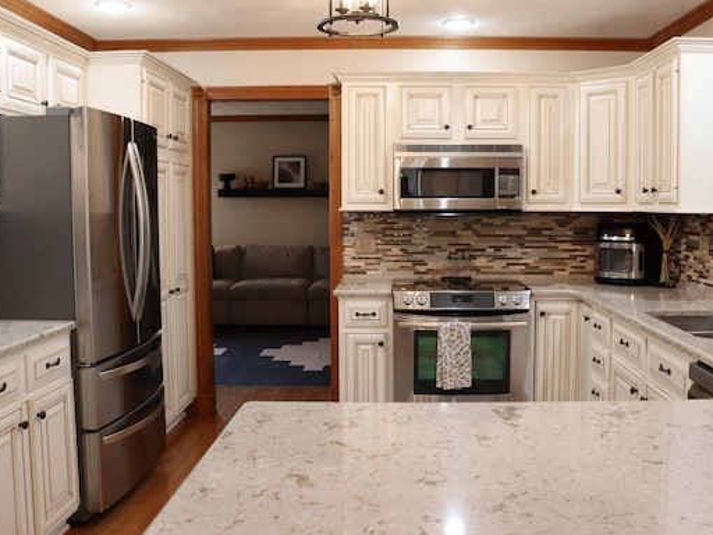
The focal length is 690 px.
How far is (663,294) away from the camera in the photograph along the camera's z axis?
141 inches

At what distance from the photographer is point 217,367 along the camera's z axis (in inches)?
228

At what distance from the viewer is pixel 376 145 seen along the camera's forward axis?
13.5 feet

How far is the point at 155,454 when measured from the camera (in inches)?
134

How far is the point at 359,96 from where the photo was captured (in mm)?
4097

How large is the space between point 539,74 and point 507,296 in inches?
52.1

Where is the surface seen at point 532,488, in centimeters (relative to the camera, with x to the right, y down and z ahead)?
(28, 35, 110)

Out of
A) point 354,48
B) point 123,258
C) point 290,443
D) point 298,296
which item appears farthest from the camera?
point 298,296

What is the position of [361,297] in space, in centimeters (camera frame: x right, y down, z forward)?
(3, 17, 390)

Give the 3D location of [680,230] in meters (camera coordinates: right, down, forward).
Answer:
(1.90, -0.22, 3.99)

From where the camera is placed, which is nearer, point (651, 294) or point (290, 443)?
point (290, 443)

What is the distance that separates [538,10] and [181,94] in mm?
2110

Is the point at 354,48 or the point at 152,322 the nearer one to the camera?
the point at 152,322

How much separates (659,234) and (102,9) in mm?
3337

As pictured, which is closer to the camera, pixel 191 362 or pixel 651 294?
pixel 651 294

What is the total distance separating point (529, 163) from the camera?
407 centimetres

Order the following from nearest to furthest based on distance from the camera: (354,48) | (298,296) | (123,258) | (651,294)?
(123,258), (651,294), (354,48), (298,296)

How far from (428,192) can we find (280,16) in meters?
1.28

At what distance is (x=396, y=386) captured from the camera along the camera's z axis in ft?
12.6

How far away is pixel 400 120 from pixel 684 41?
1.58 metres

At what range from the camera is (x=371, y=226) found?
176 inches

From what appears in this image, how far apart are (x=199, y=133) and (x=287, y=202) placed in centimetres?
378

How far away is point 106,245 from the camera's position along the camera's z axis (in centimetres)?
290
